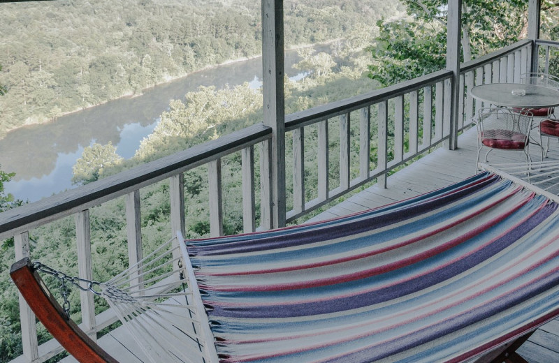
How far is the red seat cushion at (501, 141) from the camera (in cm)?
417.2
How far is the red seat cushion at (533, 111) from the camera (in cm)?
499.2
